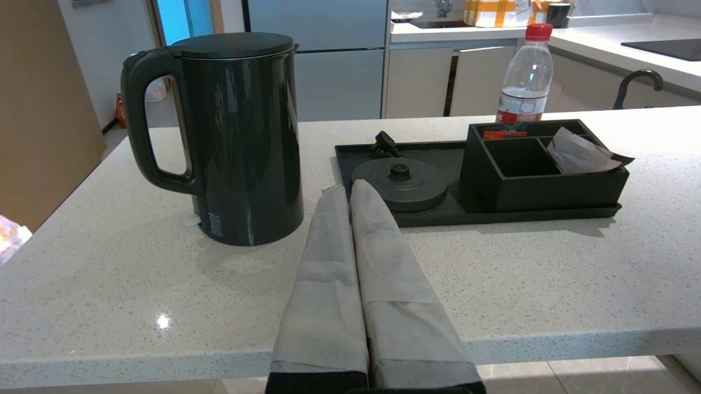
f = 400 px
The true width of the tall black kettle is 18.0 cm.
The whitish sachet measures 4.2 cm across.
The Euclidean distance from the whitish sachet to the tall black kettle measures 42.4 cm.
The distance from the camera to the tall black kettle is 41.8 cm.
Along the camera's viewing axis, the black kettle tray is 51.6 cm out.
